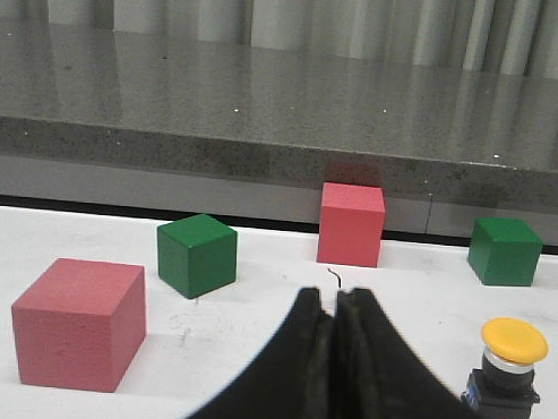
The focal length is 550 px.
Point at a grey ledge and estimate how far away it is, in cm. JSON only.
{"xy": [97, 116], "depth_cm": 57.5}
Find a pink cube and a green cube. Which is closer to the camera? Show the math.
Pink cube: pixel (80, 319), depth ≈ 33.3 cm
Green cube: pixel (196, 246), depth ≈ 44.3 cm
Compare the depths: 33.3 < 44.3
Closer: pink cube
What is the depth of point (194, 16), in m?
1.128
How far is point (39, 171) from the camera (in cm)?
57.4
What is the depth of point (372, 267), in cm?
53.7
